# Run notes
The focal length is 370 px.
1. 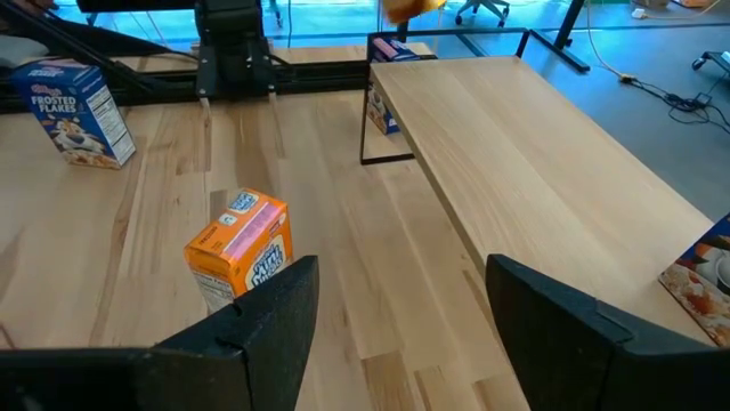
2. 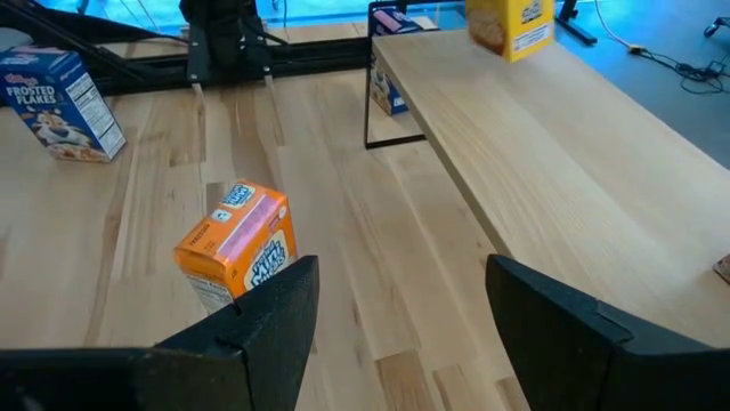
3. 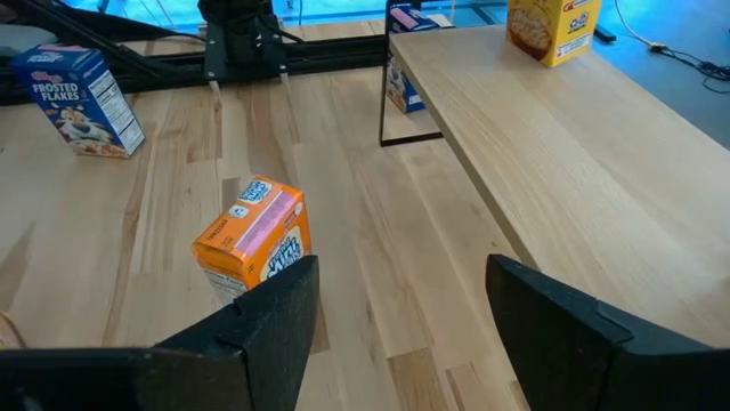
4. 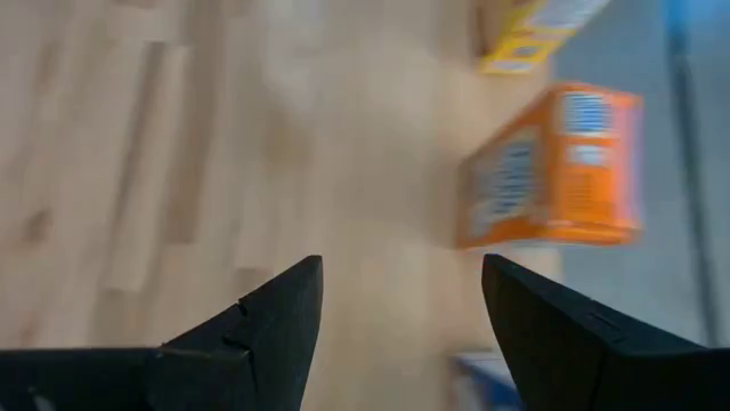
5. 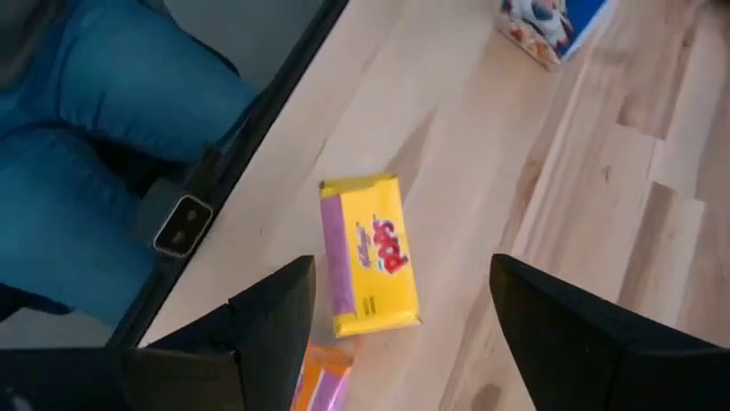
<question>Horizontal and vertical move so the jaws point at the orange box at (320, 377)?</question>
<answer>left 34mm, down 73mm</answer>
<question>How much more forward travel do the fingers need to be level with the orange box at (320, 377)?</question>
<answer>30mm</answer>
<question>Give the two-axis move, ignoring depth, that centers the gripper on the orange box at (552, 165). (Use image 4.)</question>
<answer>right 73mm, up 13mm</answer>
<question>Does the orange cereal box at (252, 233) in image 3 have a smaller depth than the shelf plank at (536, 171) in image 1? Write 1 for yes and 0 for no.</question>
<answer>1</answer>
